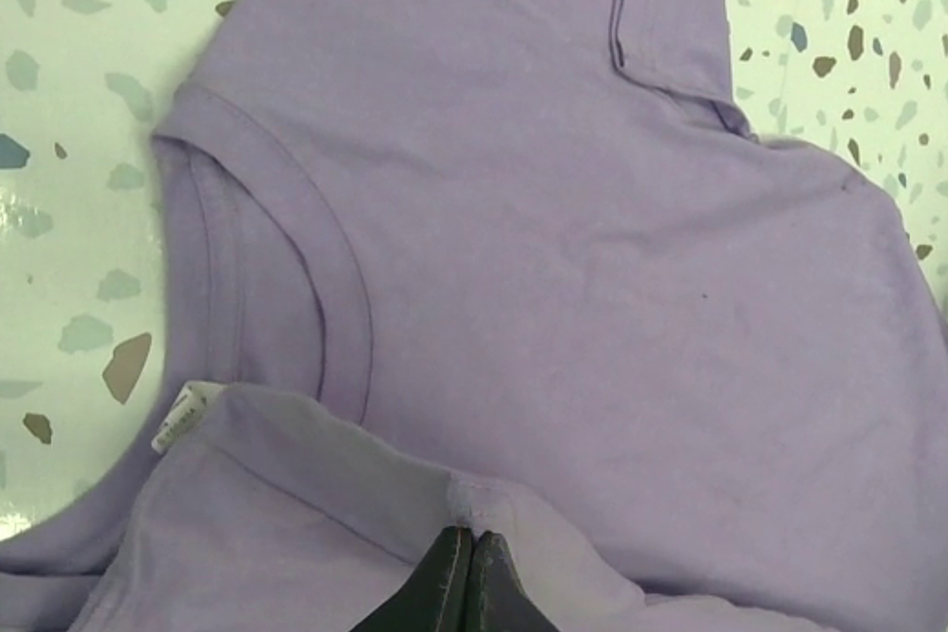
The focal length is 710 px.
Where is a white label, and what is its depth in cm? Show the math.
Pixel: (198, 395)
Opposite edges: (156, 451), (207, 381)
Size in pixels = √((207 − 156)² + (451 − 381)²) = 87 px
Actual size ≈ 3.2 cm
Distance from the camera = focal length × actual size ÷ size in pixels = 710 × 3.2 ÷ 87 = 26.1 cm
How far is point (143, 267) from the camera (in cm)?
26.0
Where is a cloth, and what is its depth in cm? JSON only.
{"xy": [583, 291], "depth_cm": 35.8}
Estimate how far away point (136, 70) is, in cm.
24.6
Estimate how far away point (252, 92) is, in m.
0.263
